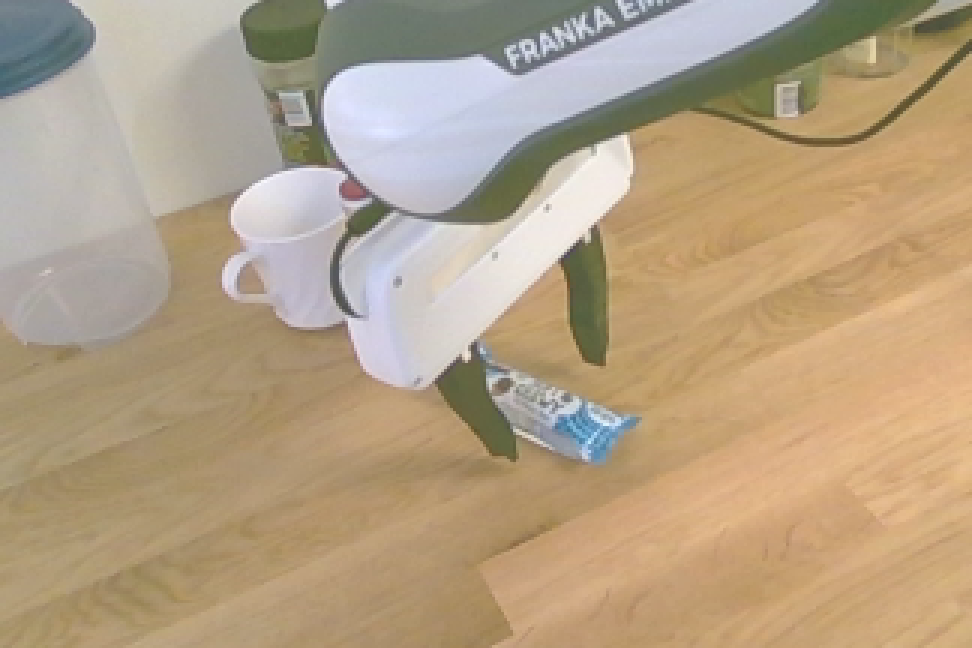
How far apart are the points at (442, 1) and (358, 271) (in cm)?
19.1
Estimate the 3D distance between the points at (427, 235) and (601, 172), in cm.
13.4
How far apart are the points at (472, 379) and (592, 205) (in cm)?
11.9
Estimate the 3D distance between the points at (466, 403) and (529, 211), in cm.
11.2
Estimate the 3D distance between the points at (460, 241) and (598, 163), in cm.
11.1
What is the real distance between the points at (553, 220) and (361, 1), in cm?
24.1
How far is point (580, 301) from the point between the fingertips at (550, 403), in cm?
6.4
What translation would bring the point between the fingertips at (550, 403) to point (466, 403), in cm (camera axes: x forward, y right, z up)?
-6.0, -4.1, 0.9
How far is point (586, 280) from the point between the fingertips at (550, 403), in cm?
7.9
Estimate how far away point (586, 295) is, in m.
0.690
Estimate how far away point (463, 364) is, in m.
0.613
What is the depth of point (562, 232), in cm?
64.7
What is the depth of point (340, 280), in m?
0.543
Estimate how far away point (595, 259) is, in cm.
68.9
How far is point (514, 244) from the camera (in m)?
0.616
